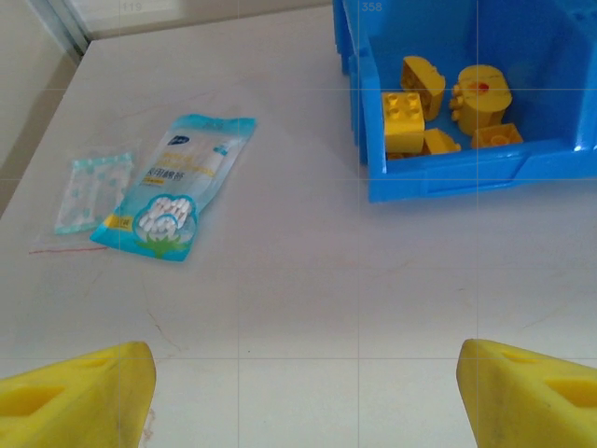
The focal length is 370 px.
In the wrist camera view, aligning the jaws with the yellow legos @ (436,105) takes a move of 4.9 inches to the right and 0.9 inches up.
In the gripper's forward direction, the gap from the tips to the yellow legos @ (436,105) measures 11.3 inches.
